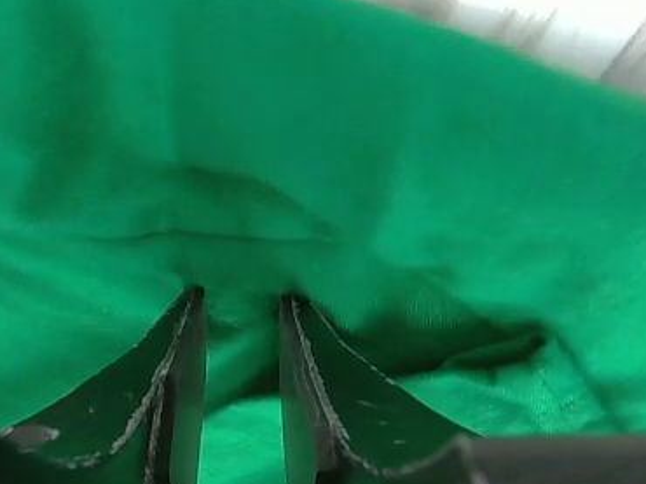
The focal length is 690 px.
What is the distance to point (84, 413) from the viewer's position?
0.08 m

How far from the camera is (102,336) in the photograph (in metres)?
0.15

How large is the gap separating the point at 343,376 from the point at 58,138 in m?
0.07

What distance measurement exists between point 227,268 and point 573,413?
78mm

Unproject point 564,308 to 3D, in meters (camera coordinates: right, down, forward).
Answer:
(0.047, 0.013, 0.139)

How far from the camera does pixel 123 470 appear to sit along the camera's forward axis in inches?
2.06

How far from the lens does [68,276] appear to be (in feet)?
0.47

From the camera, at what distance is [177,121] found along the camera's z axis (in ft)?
0.40

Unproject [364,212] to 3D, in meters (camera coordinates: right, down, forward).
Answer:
(0.007, -0.006, 0.129)

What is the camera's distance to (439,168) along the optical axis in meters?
0.12

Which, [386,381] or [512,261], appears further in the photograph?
[512,261]

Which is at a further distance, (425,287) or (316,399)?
(425,287)

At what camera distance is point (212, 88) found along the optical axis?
11.7 centimetres

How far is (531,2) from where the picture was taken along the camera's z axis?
0.376ft

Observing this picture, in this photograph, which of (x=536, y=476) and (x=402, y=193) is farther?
(x=402, y=193)

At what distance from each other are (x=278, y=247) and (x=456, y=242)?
0.03 meters

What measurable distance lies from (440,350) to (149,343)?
0.07m

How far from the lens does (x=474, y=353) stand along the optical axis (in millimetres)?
145

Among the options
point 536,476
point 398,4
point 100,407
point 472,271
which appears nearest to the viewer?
point 536,476

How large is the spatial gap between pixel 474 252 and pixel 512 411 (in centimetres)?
4.0

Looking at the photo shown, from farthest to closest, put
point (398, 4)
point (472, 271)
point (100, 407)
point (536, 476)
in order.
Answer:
point (472, 271), point (398, 4), point (100, 407), point (536, 476)

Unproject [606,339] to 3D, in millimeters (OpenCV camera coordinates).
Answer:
(56, 19, 143)
